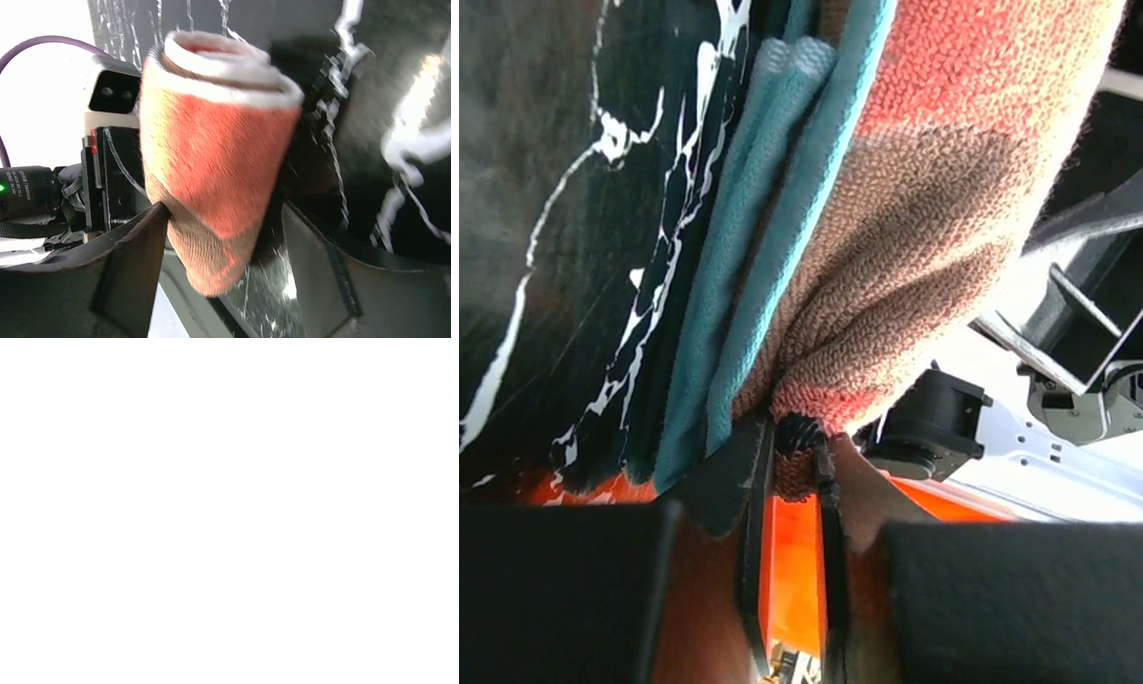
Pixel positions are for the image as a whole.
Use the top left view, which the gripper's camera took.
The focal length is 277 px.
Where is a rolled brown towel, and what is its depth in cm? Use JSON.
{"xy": [219, 162], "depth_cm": 11.8}
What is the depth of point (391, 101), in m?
0.09
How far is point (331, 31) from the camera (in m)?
0.11
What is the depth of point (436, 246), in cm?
9.3
